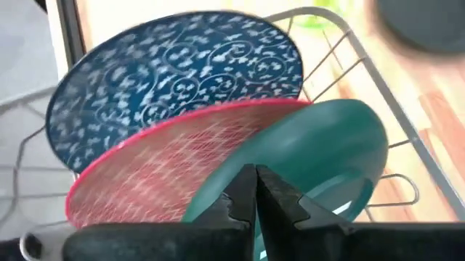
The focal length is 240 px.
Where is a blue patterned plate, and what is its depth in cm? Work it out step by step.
Position in the image: (196, 60)
Edges: (46, 120), (288, 37)
Apparent size = sqrt((288 - 46)^2 + (120 - 37)^2) = 256 px
Actual size ≈ 16.6 cm
Depth = focal length * actual size / apparent size = 240 * 16.6 / 256 = 15.6 cm
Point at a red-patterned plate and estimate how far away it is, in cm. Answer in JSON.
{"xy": [138, 185], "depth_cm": 14.1}
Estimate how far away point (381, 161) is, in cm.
15.8
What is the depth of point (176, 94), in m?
0.180
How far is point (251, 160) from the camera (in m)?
0.116
